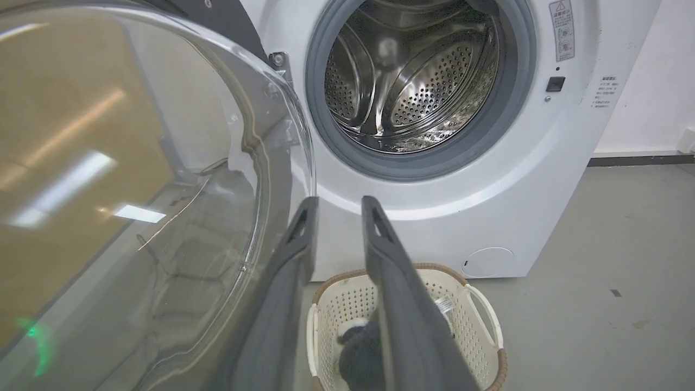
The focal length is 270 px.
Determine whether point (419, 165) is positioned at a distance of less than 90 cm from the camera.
Yes.
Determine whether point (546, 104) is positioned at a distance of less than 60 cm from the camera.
Yes.
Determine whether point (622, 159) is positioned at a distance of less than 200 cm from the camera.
Yes.
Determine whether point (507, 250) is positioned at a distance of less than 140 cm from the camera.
Yes.
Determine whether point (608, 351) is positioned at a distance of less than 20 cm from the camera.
No.
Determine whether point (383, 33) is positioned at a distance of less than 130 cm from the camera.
Yes.
